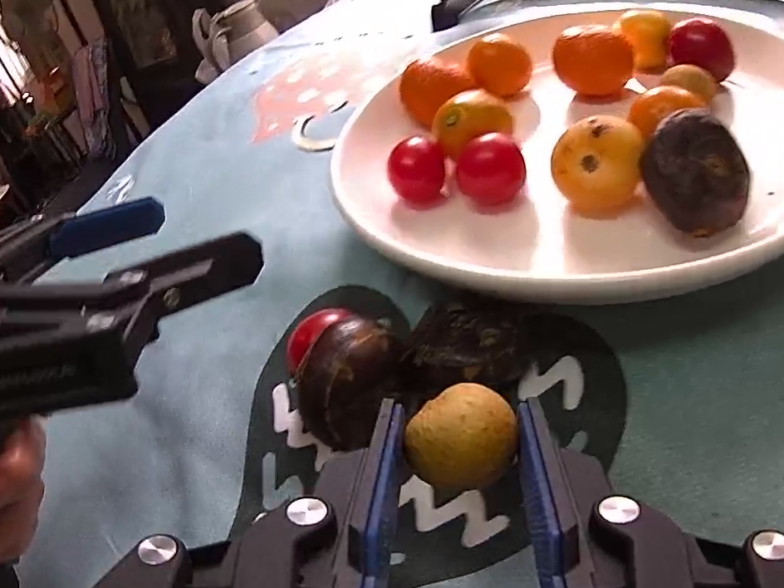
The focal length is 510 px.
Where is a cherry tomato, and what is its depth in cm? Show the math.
Position in the image: (492, 169)
Edge pixels: (490, 134), (490, 206)
Apparent size = 206 - 134 = 72 px
Real size ~ 3.0 cm
Depth = focal length * real size / apparent size = 510 * 3.0 / 72 = 21.2 cm
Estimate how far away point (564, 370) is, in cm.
16.5
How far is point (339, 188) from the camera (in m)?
0.208
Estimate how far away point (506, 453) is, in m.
0.112
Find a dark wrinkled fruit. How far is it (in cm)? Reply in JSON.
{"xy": [694, 169], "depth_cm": 15.8}
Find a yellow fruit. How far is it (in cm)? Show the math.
Position in the image: (463, 434)
Edge pixels: (423, 479), (503, 399)
Apparent size = sqrt((503 - 423)**2 + (479 - 399)**2) = 113 px
Real size ~ 2.6 cm
Depth = focal length * real size / apparent size = 510 * 2.6 / 113 = 11.7 cm
